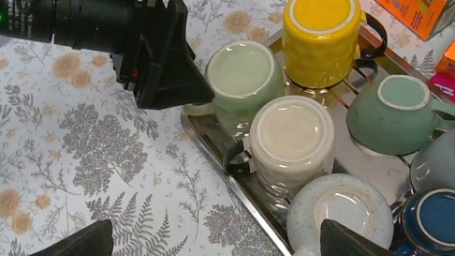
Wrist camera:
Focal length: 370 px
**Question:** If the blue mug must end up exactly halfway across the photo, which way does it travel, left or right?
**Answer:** Left

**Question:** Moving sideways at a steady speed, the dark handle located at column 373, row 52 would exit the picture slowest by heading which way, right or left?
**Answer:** Left

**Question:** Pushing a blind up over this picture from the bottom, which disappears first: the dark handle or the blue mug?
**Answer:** The blue mug

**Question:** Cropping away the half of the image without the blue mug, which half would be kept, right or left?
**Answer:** Right

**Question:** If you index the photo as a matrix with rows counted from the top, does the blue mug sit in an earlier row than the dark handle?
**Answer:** No

